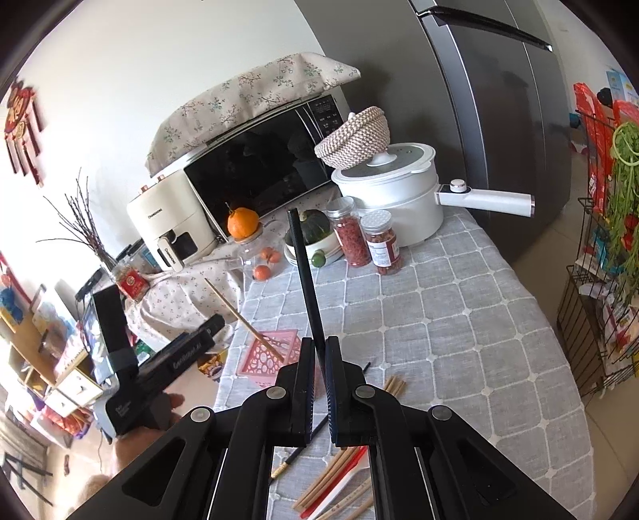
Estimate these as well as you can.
the point at (473, 134) depth (from camera)	0.40 m.
the point at (350, 361) depth (from camera)	0.38 m.
the point at (516, 293) depth (from camera)	0.32 m.
